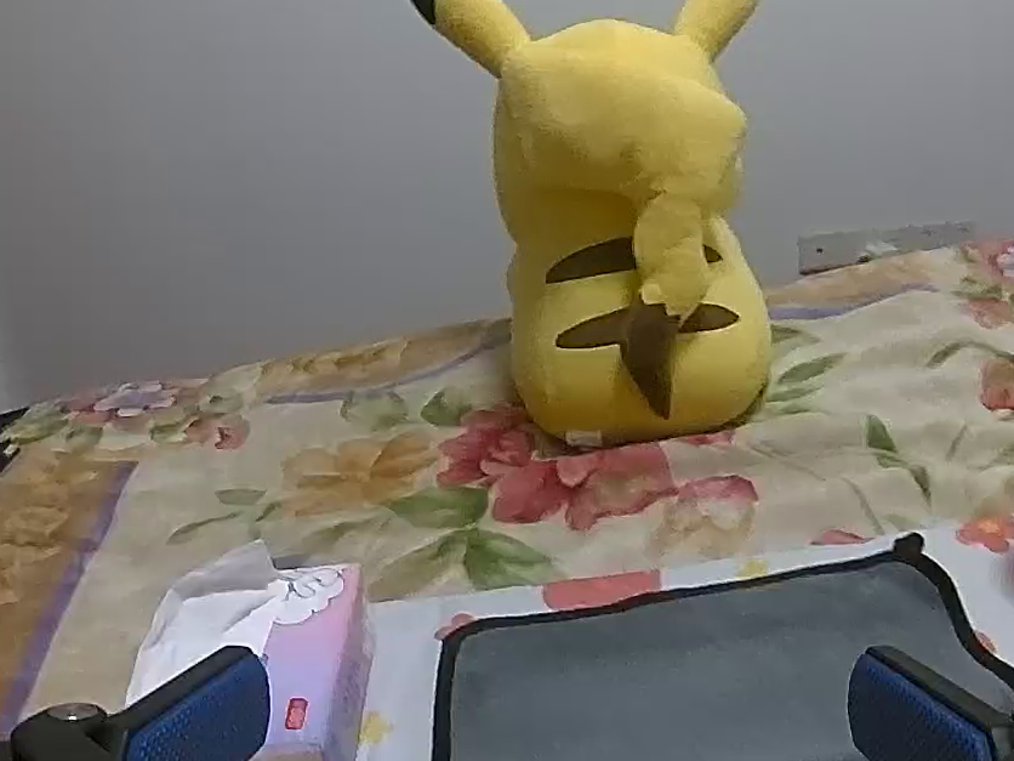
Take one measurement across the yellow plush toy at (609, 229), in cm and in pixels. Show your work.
True size ≈ 36.6 cm
Endpoints: (591, 21), (629, 439)
Size in pixels = √((629 - 591)² + (439 - 21)²) = 420 px
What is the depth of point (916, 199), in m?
1.783
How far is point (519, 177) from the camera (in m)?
0.761
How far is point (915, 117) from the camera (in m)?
1.704
